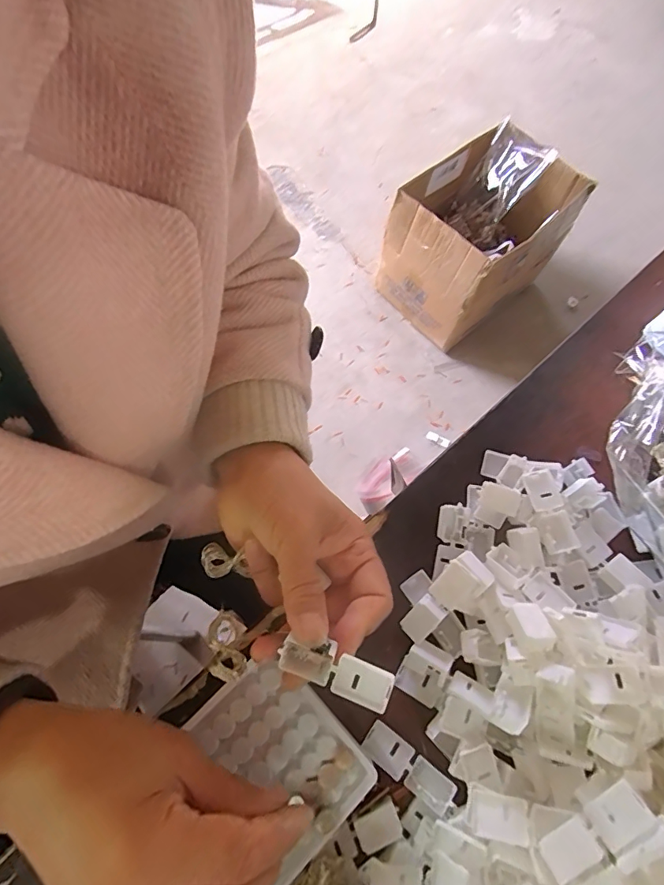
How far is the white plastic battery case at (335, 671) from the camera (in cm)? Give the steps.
Opposite edges: (281, 645), (391, 693)
True span ≈ 5.8 cm
Span in the image = sqrt((391 - 281)^2 + (693 - 645)^2) = 120 px
Focal length ≈ 460 px
Depth = focal length * true span / span in the image = 460 * 5.8 / 120 = 22.2 cm
